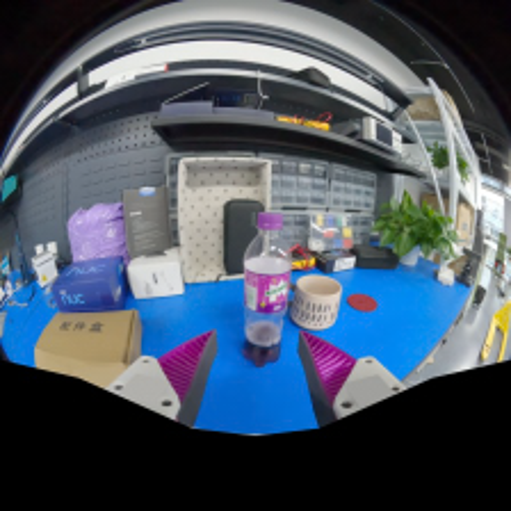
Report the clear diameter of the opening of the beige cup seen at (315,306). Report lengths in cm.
8.6
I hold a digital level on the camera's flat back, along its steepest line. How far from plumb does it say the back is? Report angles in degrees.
20
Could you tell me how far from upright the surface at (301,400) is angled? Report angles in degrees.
90
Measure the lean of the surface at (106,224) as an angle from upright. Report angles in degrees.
7
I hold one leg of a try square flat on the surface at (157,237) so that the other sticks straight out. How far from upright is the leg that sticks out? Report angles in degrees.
88
